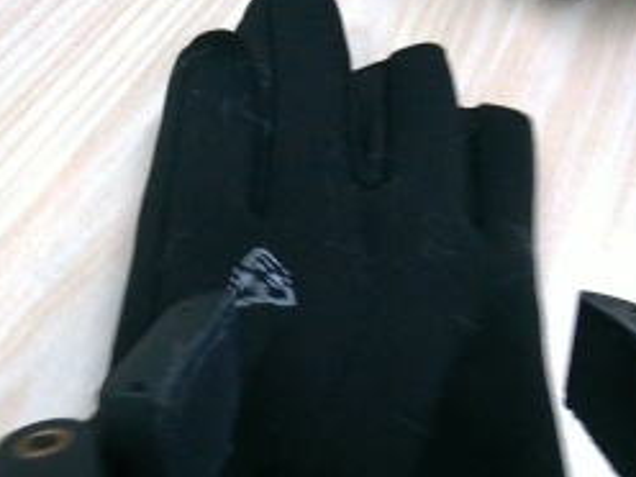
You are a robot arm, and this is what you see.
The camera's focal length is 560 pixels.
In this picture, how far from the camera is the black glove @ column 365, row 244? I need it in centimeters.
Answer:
15.5 cm
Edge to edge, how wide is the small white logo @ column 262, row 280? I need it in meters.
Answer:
0.015 m
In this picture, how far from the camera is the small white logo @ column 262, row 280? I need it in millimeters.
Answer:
145 mm
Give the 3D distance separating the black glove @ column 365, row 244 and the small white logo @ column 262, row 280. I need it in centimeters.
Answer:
3.0 cm
